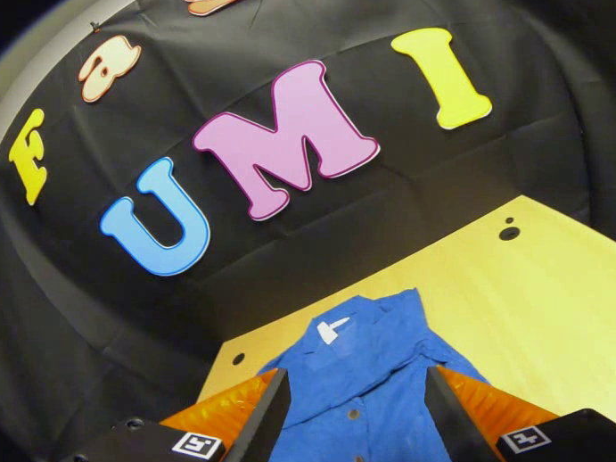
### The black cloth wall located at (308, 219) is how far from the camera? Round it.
roughly 71 centimeters

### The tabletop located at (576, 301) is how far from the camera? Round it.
roughly 29 centimeters

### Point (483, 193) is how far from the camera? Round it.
roughly 67 centimeters

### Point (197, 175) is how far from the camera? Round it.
roughly 67 centimeters

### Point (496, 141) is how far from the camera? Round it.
roughly 60 centimeters

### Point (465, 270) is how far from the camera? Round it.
roughly 56 centimeters

